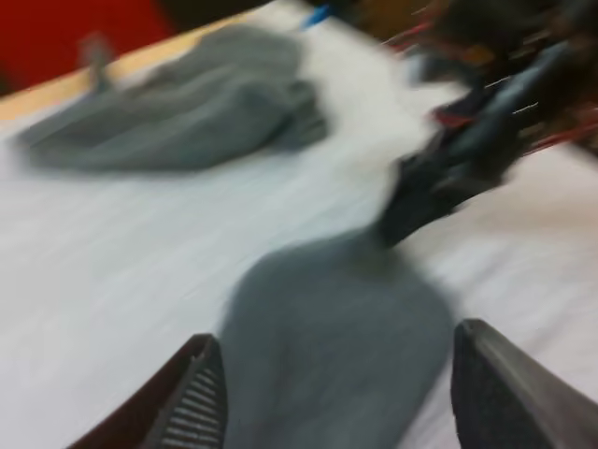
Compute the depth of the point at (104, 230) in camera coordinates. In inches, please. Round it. 19 in.
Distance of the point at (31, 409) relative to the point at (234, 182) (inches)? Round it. ~9 in
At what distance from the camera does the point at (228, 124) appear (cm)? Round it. Its depth is about 54 cm.
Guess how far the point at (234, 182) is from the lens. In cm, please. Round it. It's roughly 51 cm from the lens.
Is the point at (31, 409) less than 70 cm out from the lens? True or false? true
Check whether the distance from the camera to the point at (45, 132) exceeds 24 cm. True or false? true
